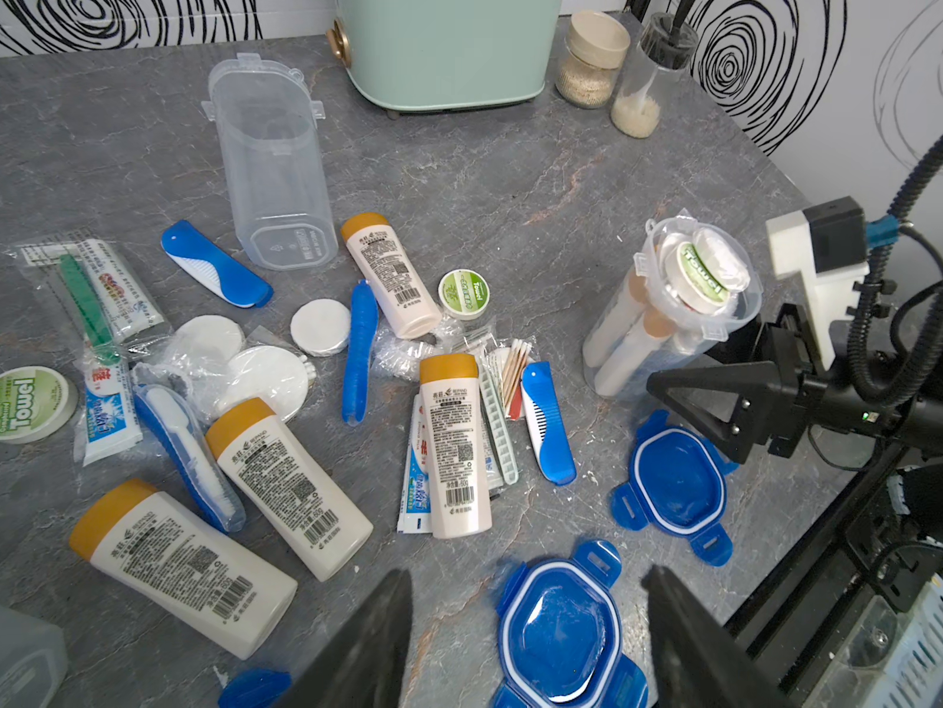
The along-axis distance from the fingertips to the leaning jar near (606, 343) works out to 9 in.
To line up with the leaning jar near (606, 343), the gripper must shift right.
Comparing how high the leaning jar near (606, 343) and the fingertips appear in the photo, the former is higher.
